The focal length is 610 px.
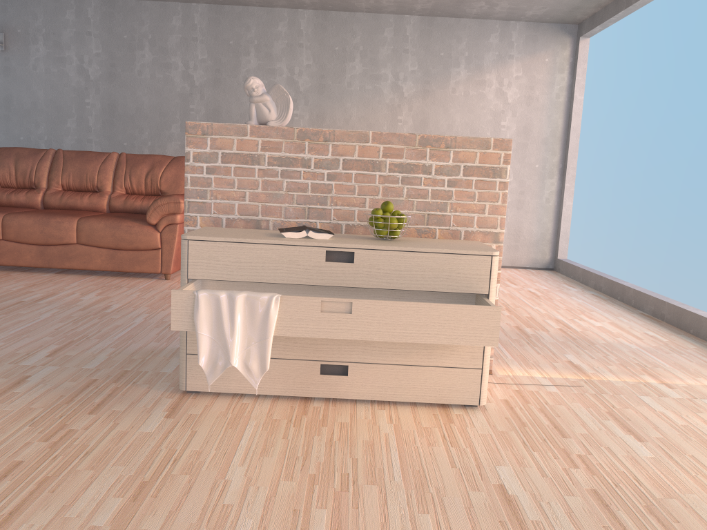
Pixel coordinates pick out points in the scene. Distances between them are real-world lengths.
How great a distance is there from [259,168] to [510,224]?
4218mm

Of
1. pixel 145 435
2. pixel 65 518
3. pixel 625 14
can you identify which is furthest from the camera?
pixel 625 14

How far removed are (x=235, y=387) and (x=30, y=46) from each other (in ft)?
17.6

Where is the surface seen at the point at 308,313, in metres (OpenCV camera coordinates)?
(-0.15, 0.16, 2.07)

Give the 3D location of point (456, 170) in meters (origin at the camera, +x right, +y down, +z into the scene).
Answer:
(0.45, -0.41, 2.66)

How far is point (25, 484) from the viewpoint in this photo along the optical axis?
1.63 meters

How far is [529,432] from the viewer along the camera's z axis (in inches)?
84.9

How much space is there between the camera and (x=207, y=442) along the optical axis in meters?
1.94

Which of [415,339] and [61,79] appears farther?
[61,79]

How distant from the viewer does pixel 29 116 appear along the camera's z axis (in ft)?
20.3

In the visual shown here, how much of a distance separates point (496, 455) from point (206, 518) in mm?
931

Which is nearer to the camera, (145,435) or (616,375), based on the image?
(145,435)

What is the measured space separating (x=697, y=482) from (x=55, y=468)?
188 cm

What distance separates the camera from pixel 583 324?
3.92 metres

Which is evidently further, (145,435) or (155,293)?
(155,293)

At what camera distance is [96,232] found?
4593 mm

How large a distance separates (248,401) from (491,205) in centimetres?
133

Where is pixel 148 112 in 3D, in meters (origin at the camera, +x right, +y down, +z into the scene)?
(-2.08, -1.54, 6.19)

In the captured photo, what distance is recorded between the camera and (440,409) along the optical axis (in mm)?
2327

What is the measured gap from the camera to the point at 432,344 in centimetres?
230

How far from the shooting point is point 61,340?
9.72 ft

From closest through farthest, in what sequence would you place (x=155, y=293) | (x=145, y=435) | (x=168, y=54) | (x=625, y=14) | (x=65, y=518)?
(x=65, y=518) < (x=145, y=435) < (x=155, y=293) < (x=625, y=14) < (x=168, y=54)

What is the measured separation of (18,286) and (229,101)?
2876 millimetres
